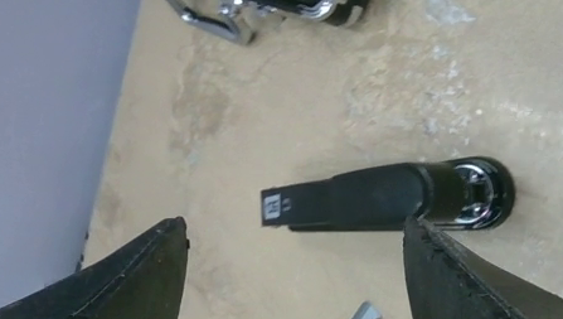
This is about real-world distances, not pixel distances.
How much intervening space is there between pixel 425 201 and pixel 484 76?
86 mm

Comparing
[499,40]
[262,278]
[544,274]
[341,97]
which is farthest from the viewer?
[262,278]

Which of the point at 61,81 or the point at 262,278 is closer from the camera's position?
the point at 262,278

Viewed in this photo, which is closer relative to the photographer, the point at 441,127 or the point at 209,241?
the point at 441,127

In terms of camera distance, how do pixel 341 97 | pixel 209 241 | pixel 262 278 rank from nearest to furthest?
pixel 341 97 → pixel 262 278 → pixel 209 241

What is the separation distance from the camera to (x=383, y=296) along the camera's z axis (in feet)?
1.028

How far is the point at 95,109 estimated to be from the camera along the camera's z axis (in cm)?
61.8

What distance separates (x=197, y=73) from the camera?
1.539 ft

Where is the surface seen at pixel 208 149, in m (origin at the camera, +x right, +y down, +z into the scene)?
(-0.059, -0.008, 0.450)

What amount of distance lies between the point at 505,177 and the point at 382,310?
10.7cm

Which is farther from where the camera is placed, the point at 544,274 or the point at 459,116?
the point at 459,116

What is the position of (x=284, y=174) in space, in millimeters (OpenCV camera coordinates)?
(2, 11, 382)

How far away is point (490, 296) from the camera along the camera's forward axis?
0.087 meters

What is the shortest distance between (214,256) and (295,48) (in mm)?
175

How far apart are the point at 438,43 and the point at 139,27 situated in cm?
35.1

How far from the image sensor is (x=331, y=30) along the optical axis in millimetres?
355

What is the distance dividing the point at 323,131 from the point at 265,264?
0.106 metres

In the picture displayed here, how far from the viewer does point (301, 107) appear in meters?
0.373

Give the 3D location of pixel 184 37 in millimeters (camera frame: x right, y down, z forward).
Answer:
(-85, -108, 486)

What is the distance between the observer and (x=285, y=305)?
0.373 metres

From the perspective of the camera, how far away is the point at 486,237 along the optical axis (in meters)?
0.269

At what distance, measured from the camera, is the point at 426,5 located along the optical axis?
303 millimetres

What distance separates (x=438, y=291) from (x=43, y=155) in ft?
1.884
